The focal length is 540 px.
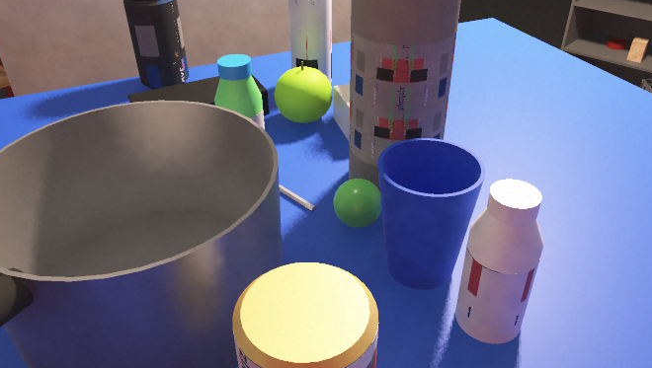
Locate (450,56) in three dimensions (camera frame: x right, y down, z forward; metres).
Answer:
(0.102, -0.104, 0.440)

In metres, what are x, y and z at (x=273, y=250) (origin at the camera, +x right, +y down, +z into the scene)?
(-0.035, 0.044, 0.359)

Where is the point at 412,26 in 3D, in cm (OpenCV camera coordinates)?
(6.5, -11.9, 40.4)

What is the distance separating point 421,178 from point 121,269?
0.25 meters

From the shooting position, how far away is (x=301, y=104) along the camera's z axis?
59.3cm

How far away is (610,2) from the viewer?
1793mm

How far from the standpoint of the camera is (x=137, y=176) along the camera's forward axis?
462mm

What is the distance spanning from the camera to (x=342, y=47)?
824mm

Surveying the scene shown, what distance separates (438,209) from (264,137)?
13.1 centimetres

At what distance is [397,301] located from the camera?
1.339ft

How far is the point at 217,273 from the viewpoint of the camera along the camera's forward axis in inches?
12.06

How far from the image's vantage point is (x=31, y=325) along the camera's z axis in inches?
11.70

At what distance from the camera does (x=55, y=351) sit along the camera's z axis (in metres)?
0.31

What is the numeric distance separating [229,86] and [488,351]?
0.987 feet

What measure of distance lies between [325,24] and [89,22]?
18.05 inches

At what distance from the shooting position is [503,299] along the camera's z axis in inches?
13.81

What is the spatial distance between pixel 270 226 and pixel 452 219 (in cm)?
12.4
